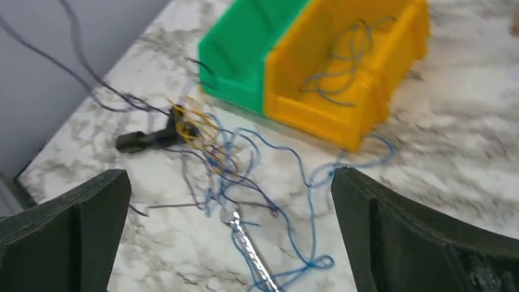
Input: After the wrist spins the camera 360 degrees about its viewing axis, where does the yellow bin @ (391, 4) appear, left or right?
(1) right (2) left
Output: 1
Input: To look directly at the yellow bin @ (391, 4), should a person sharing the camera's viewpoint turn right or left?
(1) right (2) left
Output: 1
